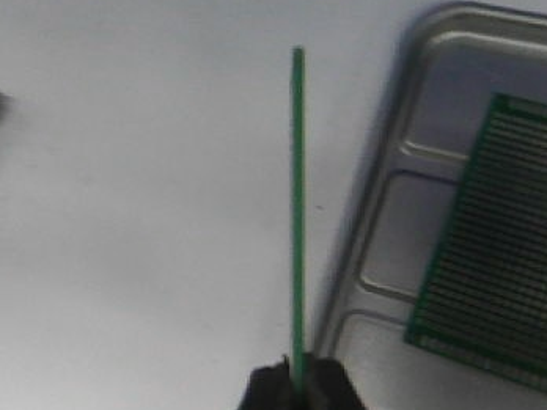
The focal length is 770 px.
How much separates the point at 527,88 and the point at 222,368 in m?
0.124

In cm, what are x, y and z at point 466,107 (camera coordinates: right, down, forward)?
(5.9, -3.0, 23.6)

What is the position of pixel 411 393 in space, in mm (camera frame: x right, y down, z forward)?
(38, 53, 215)

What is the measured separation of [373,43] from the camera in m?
0.252

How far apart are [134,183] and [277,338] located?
7.0 cm

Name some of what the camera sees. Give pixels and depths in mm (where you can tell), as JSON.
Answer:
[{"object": "tray", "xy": [414, 60], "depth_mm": 242}, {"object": "green perforated circuit board", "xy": [299, 214]}]

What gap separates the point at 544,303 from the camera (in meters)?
0.215

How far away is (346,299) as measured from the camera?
8.87 inches

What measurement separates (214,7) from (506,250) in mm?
128

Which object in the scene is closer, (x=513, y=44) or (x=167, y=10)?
(x=513, y=44)

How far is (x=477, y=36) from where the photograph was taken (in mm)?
242

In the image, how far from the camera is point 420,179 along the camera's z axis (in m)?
0.232

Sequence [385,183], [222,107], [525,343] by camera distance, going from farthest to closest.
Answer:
[222,107] → [385,183] → [525,343]

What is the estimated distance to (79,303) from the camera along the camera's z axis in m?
0.245

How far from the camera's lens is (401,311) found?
222 millimetres

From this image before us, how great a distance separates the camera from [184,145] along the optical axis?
254 mm

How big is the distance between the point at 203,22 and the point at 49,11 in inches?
2.29

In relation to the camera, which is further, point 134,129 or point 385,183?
point 134,129
